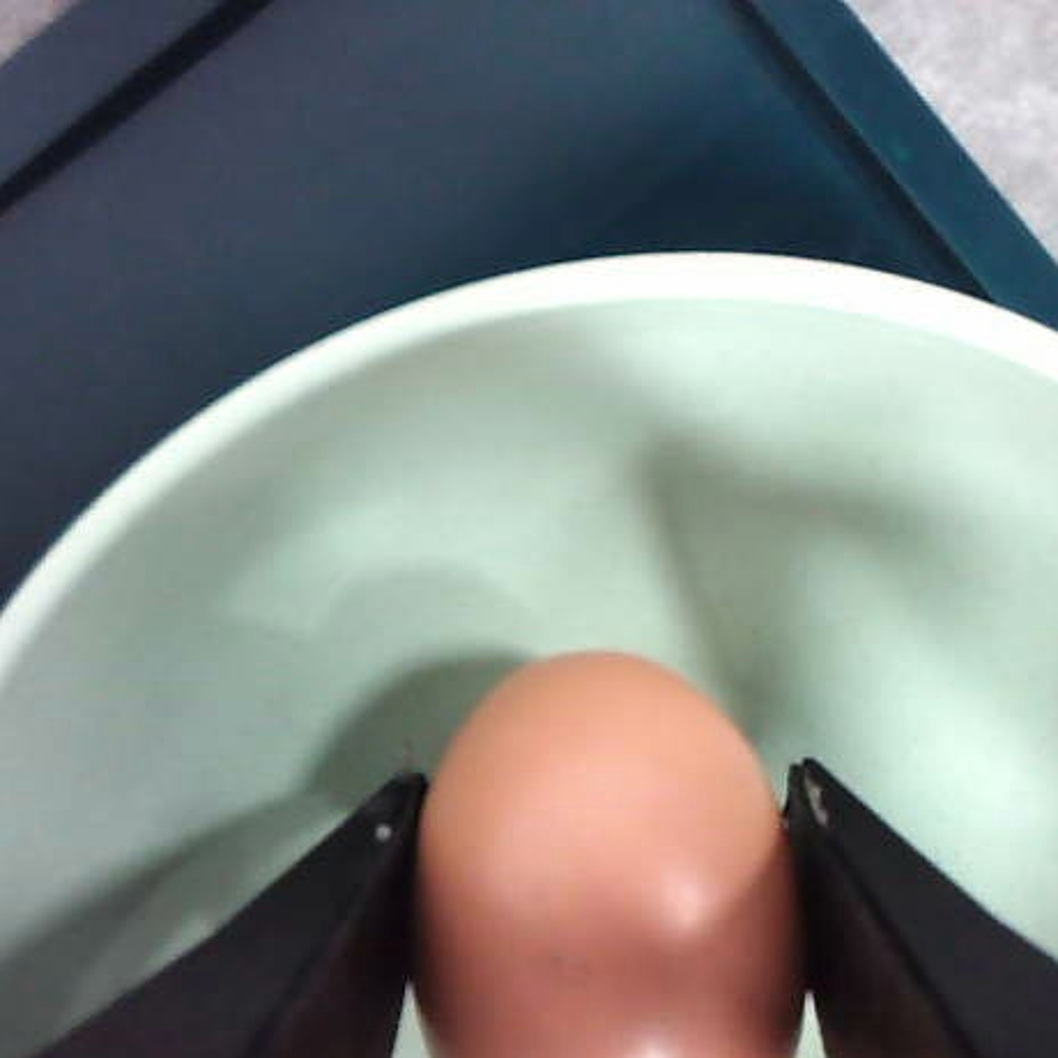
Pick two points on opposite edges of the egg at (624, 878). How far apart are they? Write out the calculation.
Physical size ≈ 3.8 cm
Edge pixels: (417, 878), (792, 878)
Apparent size = 792 − 417 = 375 px
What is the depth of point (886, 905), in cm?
9.3
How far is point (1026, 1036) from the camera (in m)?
0.074
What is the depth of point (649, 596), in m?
0.133
